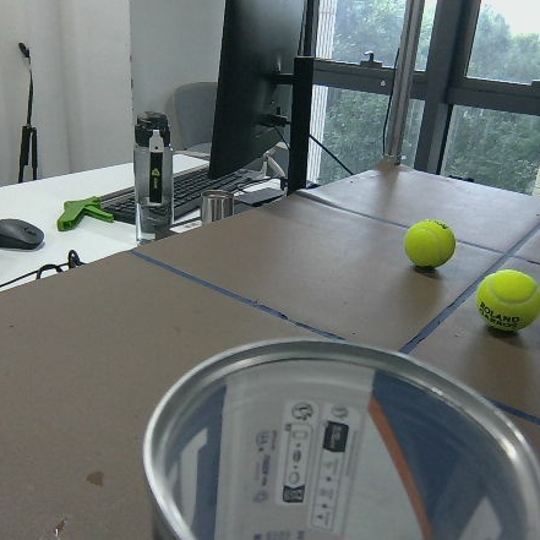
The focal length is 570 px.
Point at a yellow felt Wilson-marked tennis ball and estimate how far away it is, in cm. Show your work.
Position in the image: (508, 300)
Endpoints: (509, 270), (509, 331)
Size in the image = 331 - 270 = 61 px
True size ~ 6.7 cm
Distance from the camera = focal length * true size / size in the image = 570 * 6.7 / 61 = 62.6 cm
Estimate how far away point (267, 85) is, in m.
1.119
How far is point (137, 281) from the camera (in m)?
0.691
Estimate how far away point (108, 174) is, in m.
1.462
